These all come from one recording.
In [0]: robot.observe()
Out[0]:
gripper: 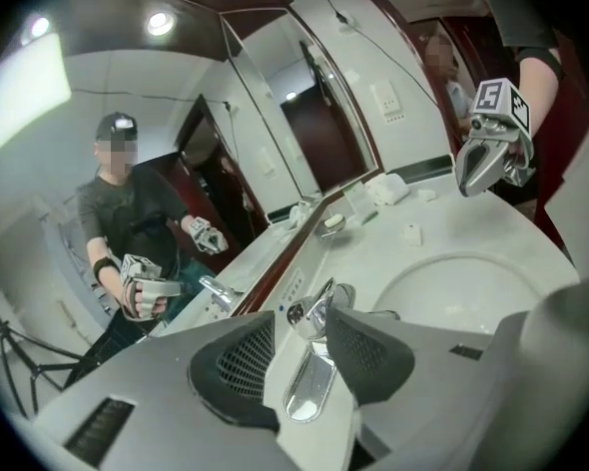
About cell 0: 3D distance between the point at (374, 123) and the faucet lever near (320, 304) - 78.0 centimeters
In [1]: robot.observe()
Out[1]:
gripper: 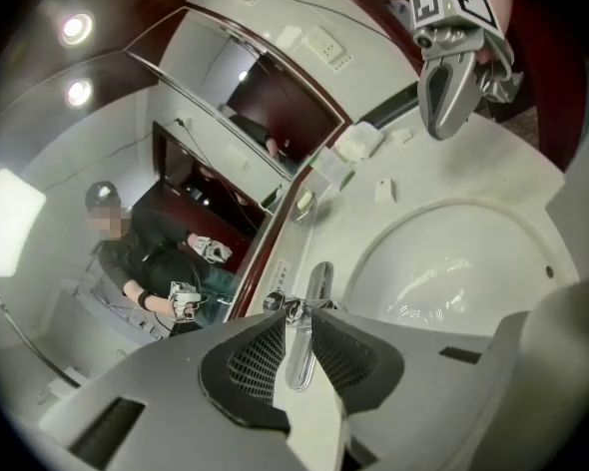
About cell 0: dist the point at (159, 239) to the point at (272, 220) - 73.7 centimeters
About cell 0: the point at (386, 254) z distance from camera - 34.4 centimeters
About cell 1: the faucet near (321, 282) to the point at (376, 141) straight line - 52.7 centimeters
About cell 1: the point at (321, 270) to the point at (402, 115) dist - 69.4 centimeters
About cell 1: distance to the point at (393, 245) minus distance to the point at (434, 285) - 8.8 centimeters
